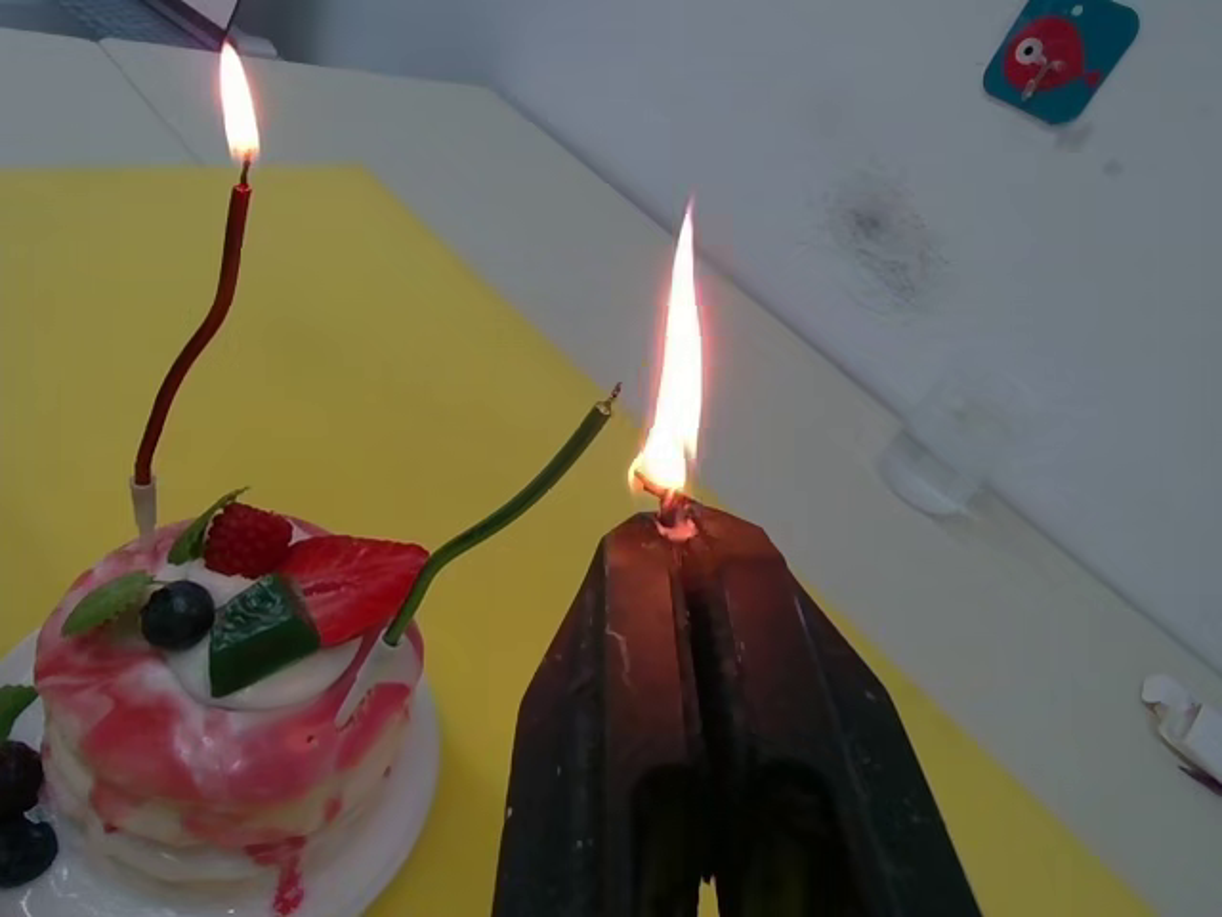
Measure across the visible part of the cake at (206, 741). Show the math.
Physical span ≈ 8.8 cm
Endpoints: (167, 883), (270, 513)
Span in pixels = sqrt((270 - 167)^2 + (883 - 513)^2) = 384 px
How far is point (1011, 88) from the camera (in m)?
0.604
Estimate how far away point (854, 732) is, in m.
0.063
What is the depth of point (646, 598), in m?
0.073
